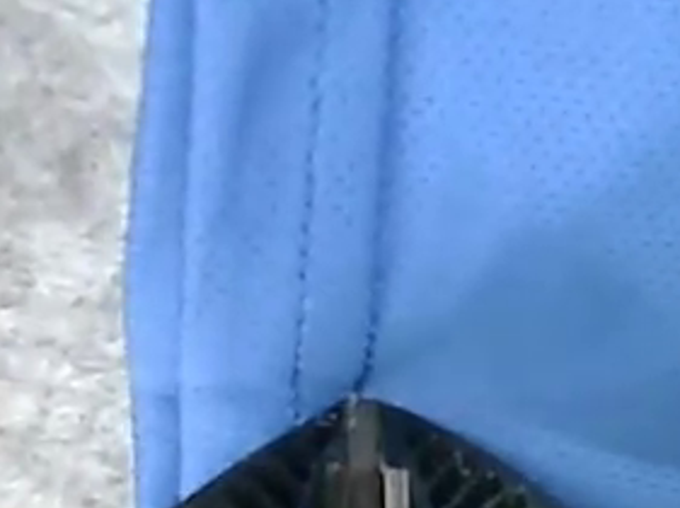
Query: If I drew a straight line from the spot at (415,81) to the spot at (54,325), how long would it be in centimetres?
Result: roughly 4.8 centimetres
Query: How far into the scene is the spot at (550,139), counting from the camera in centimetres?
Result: roughly 10.7 centimetres
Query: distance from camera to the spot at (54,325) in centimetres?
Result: roughly 12.3 centimetres
